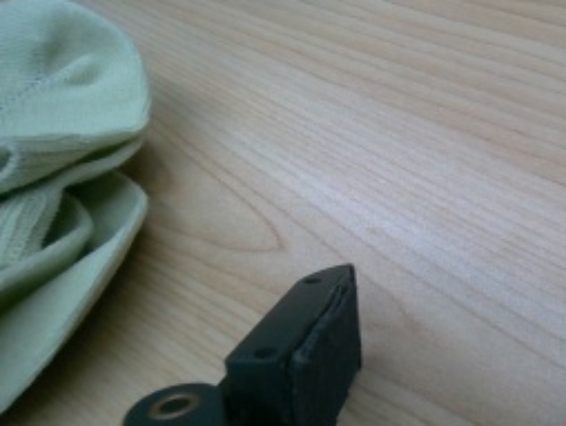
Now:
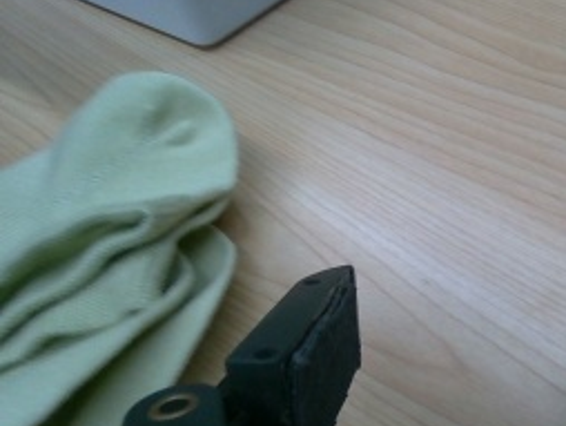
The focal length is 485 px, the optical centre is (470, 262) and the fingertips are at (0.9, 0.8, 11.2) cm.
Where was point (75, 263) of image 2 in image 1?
out of view
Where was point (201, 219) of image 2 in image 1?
[101, 165]
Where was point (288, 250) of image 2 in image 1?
[217, 203]
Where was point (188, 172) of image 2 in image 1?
[90, 115]
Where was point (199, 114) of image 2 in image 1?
[101, 48]
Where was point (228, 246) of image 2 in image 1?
[139, 197]
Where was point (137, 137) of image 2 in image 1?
[26, 75]
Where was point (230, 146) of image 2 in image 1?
[140, 84]
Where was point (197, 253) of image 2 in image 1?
[101, 205]
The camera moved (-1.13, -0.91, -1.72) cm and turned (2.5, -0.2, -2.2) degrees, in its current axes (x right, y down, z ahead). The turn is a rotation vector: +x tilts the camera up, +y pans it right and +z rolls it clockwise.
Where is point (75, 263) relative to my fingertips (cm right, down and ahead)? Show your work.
Same point in image 1: out of view, so can't triangulate
Depth ≈ 11.5 cm
Right of the camera = (x - centre x) × depth / focal length = (75 - 470) × 11.5 / 485 = -9.4 cm
Down from the camera = (y - centre y) × depth / focal length = (263 - 262) × 11.5 / 485 = 0.0 cm
From the fingertips = (right, down, depth) - fingertips = (-9.4, 0.0, 11.5) - (0.9, 0.8, 11.2) = (-10.3, -0.8, 0.3) cm
Would the fingertips close on that exact spot? no
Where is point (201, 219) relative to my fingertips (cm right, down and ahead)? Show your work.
Same point in image 1: (101, 165)
Lens distortion: small
With the camera's turn undone = (101, 165) rotated by (-2.5, 0.2, 2.2) degrees = (110, 173)
Shift in x = 110 - 201 = -91 px
Pixels from centre = 110 - 470 = -360 px
Depth = (focal length × move right - pixels from centre × move ahead) / shift = (485 × (-1.13) - (-360) × (-1.72)) / (-91) = (-548.05 - 619.2) / (-91) = -1167.25 / (-91) = 12.8 cm
Right of the camera = (x - centre x) × depth / focal length = (201 - 470) × 12.8 / 485 = -7.1 cm
Down from the camera = (y - centre y) × depth / focal length = (219 - 262) × 12.8 / 485 = -1.1 cm
From the fingertips = (right, down, depth) - fingertips = (-7.1, -1.1, 12.8) - (0.9, 0.8, 11.2) = (-8.0, -1.9, 1.6) cm
Would the fingertips close on that exact spot? no
